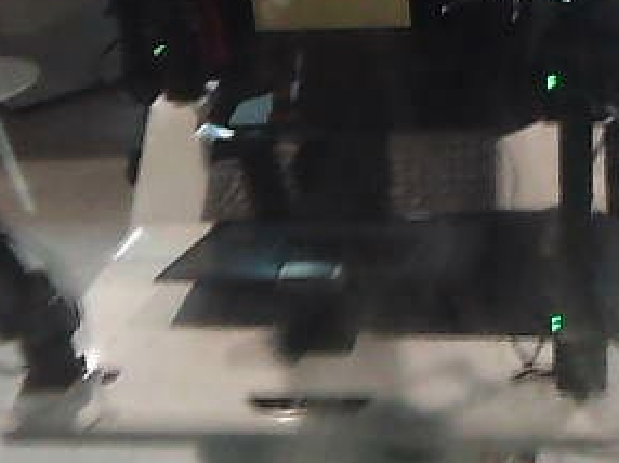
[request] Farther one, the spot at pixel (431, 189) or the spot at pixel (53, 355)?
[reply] Probably the spot at pixel (431, 189).
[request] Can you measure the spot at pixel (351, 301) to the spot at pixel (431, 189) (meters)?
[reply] Approximately 0.30 metres.
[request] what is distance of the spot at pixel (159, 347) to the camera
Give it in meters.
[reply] About 1.28 metres from the camera.
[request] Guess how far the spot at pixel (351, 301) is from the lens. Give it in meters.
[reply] 1.24 metres, roughly.
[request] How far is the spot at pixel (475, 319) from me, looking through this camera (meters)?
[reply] It's 1.21 metres away.
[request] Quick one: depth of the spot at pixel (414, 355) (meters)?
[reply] About 1.18 metres.
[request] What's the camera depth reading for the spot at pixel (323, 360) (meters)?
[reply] Maybe 1.20 metres.
